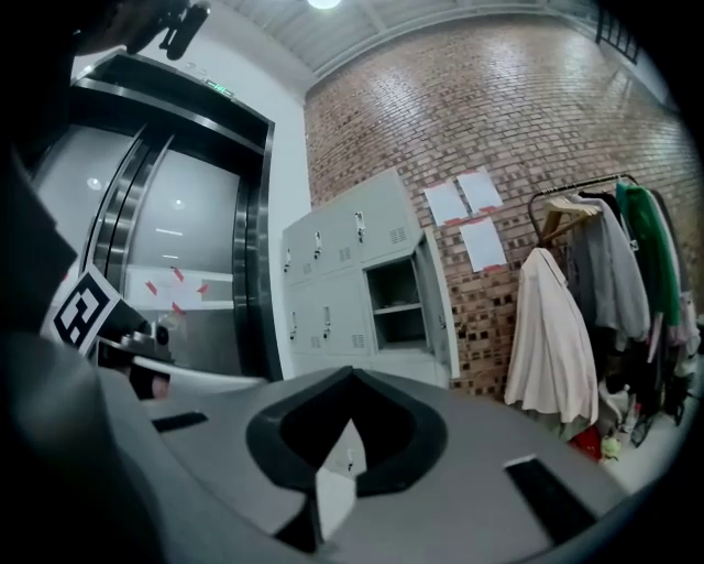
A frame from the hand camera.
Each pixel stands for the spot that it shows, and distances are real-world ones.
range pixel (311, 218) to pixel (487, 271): 113.6 centimeters
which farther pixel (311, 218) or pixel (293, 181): Pixel (293, 181)
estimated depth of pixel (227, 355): 84.6 centimeters
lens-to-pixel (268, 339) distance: 92.4 centimeters
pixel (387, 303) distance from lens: 102.0 centimeters
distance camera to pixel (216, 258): 94.1 centimeters
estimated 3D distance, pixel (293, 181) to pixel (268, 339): 151.8 centimeters
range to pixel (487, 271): 81.9 centimeters
